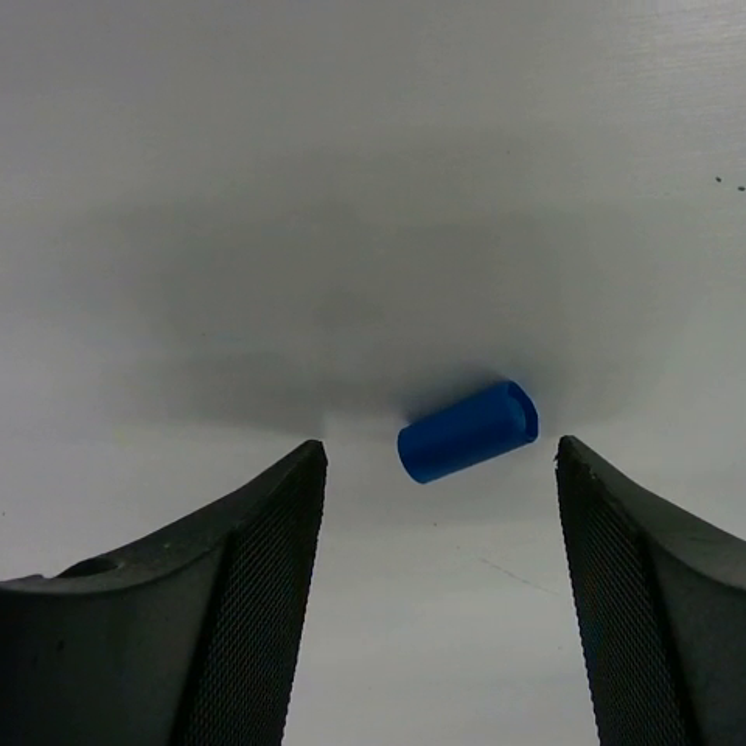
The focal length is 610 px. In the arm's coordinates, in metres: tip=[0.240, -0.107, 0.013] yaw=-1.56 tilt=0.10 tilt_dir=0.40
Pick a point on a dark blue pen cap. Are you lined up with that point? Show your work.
Dark blue pen cap: at (467, 431)
Spot straight below the gripper: (437, 451)
Gap right in the picture ≈ 0.007 m
Gap up in the picture ≈ 0.011 m
Picture right, in the arm's axes = (cos(yaw), sin(yaw)) = (cos(-1.56), sin(-1.56)) = (0.011, -1.000)
Picture up, in the arm's axes = (-sin(yaw), cos(yaw)) = (1.000, 0.011)
Move = gap right · picture right + gap up · picture up = 0.007 · (0.011, -1.000) + 0.011 · (1.000, 0.011) = (0.011, -0.007) m
New position = tip + move = (0.240, -0.107) + (0.011, -0.007) = (0.251, -0.114) m
Distance to move = √(0.011² + (-0.007)²) = 0.013 m
Lined up (within 0.02 m)? 0.013 < 0.02, so yes
